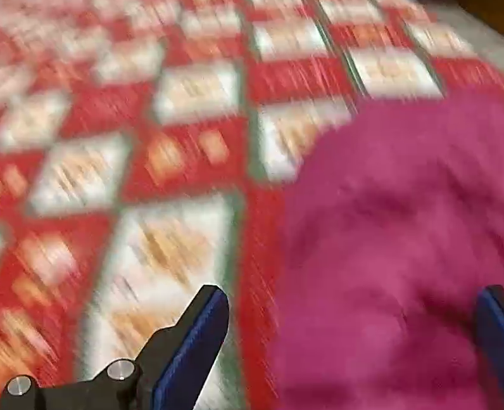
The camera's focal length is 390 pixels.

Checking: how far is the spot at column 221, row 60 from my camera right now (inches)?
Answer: approximately 15.2 inches
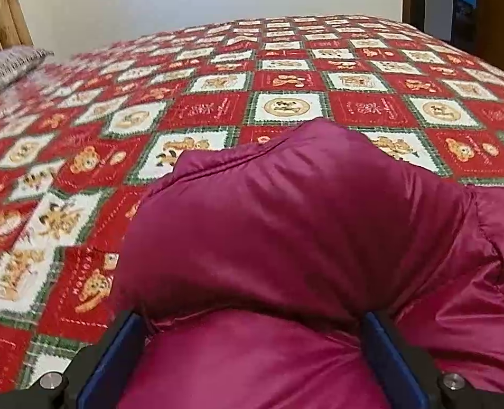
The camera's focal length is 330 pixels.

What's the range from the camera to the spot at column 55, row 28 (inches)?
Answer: approximately 66.4 inches
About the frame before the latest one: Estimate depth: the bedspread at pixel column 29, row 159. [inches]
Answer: approximately 12.2 inches
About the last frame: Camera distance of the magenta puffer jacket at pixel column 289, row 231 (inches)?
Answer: approximately 4.1 inches
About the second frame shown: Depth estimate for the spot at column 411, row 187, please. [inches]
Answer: approximately 4.4 inches
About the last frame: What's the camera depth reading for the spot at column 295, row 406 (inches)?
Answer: approximately 2.9 inches
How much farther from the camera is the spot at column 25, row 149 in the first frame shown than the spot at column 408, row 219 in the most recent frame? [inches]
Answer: 8.3 inches
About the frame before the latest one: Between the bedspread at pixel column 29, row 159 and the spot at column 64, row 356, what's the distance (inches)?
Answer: approximately 7.7 inches
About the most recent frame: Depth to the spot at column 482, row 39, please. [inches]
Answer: approximately 72.6 inches
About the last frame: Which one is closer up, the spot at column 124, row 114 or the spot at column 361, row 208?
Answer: the spot at column 361, row 208
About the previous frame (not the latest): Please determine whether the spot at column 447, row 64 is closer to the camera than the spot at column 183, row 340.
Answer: nope
